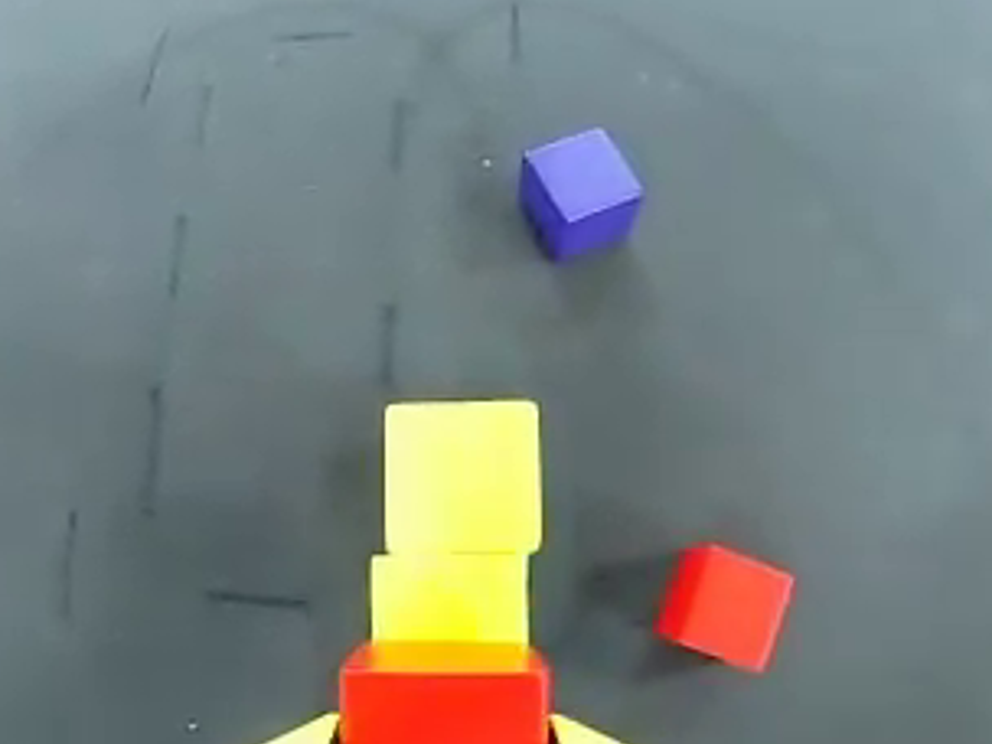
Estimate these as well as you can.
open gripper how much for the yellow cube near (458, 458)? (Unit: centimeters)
I'd put it at 3.1 centimeters.

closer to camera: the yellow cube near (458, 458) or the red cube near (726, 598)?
It looks like the yellow cube is nearer.

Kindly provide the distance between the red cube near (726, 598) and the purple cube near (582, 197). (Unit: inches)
About 5.2 inches.

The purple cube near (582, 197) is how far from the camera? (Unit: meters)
I'd say 0.208 meters.

